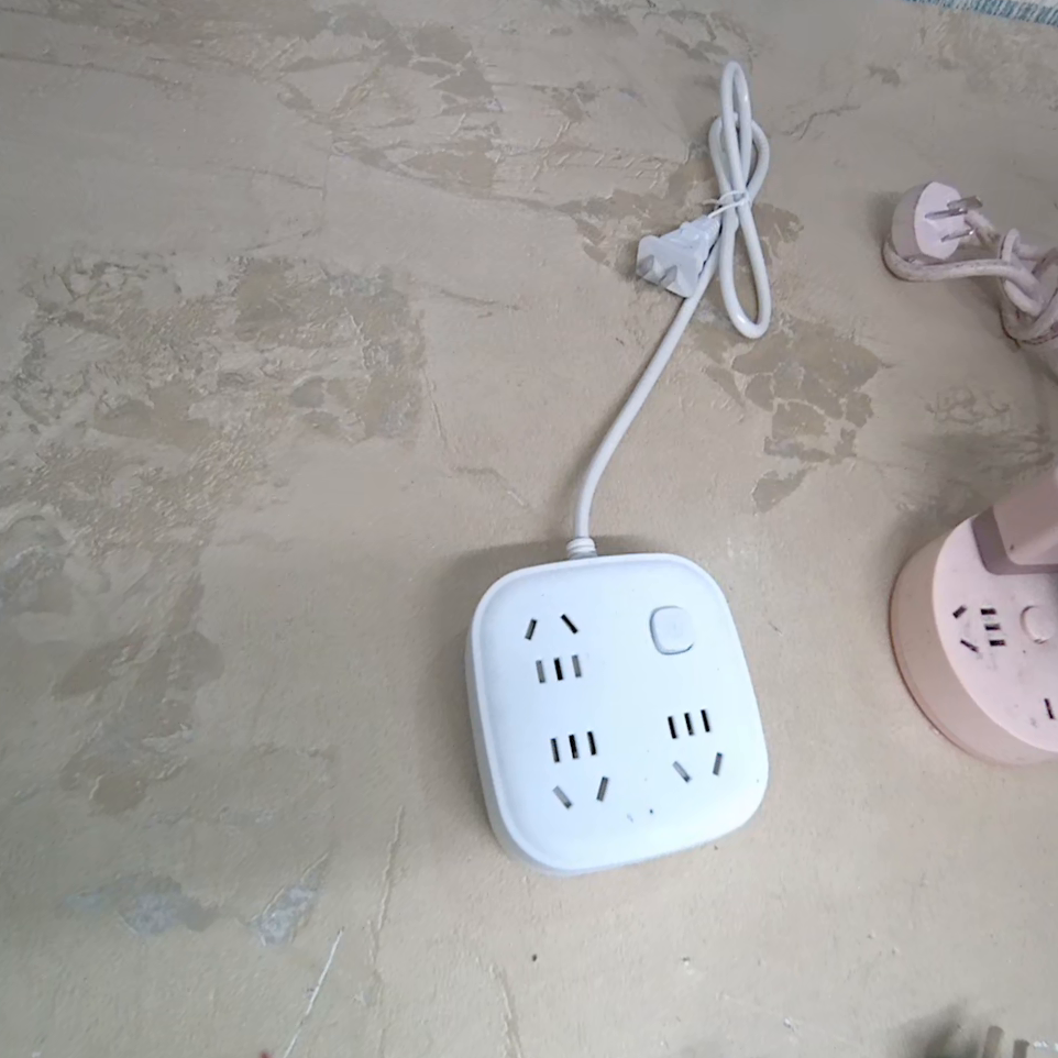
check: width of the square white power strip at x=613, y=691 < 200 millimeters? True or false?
True
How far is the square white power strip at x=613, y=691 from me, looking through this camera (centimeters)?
Looks like 25.1 centimeters.
